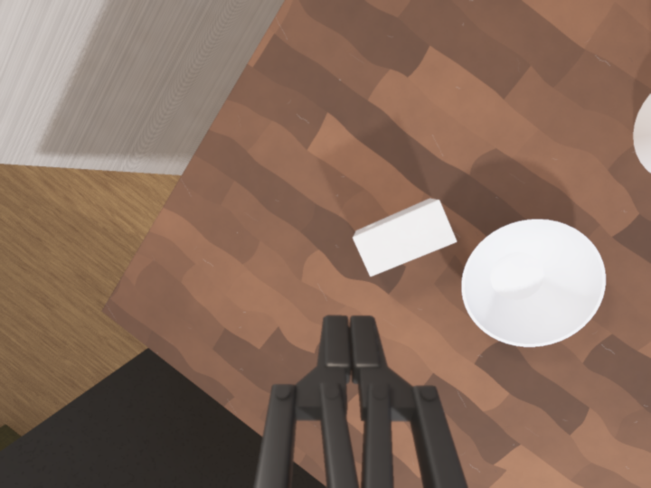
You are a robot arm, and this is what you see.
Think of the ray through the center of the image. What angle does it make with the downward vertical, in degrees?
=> 13
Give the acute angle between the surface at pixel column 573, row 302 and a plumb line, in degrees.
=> 47
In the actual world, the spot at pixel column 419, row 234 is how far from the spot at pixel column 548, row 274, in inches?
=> 5
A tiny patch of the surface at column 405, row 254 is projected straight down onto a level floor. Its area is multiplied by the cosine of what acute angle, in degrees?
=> 0
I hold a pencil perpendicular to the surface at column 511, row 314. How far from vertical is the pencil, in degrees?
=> 40
